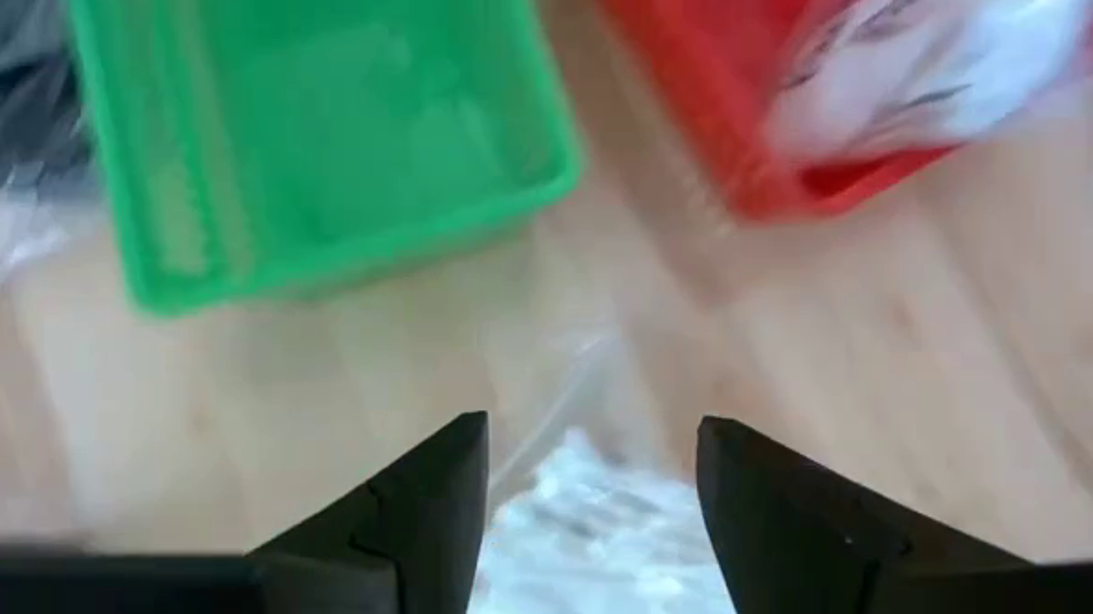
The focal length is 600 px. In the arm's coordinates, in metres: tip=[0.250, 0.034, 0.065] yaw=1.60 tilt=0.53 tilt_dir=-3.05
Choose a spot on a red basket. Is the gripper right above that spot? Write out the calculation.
Red basket: pixel (738, 52)
Going straight down, the gripper lands at: (577, 432)
Gap right in the picture ~ 0.057 m
Gap up in the picture ~ 0.131 m
Picture right, in the arm's axes = (cos(yaw), sin(yaw)) = (cos(1.60), sin(1.60)) = (-0.029, 1.000)
Picture up, in the arm's axes = (-sin(yaw), cos(yaw)) = (-1.000, -0.029)
Move = gap right * picture right + gap up * picture up = 0.057 * (-0.029, 1.000) + 0.131 * (-1.000, -0.029) = (-0.133, 0.053) m
Goal = tip + move = (0.250, 0.034) + (-0.133, 0.053) = (0.117, 0.087) m
Length of the move = sqrt((-0.133)**2 + 0.053**2) = 0.143 m
Lined up (within 0.02 m)? 0.143 >= 0.02, so no
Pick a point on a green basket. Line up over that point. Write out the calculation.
Green basket: pixel (334, 134)
Going straight down, the gripper lands at: (577, 432)
Gap right in the picture ~ -0.084 m
Gap up in the picture ~ 0.101 m
Picture right, in the arm's axes = (cos(yaw), sin(yaw)) = (cos(1.60), sin(1.60)) = (-0.029, 1.000)
Picture up, in the arm's axes = (-sin(yaw), cos(yaw)) = (-1.000, -0.029)
Move = gap right * picture right + gap up * picture up = -0.084 * (-0.029, 1.000) + 0.101 * (-1.000, -0.029) = (-0.099, -0.087) m
Goal = tip + move = (0.250, 0.034) + (-0.099, -0.087) = (0.151, -0.053) m
Length of the move = sqrt((-0.099)**2 + (-0.087)**2) = 0.132 m
Lined up to begin with (within 0.02 m)? 0.132 >= 0.02, so no
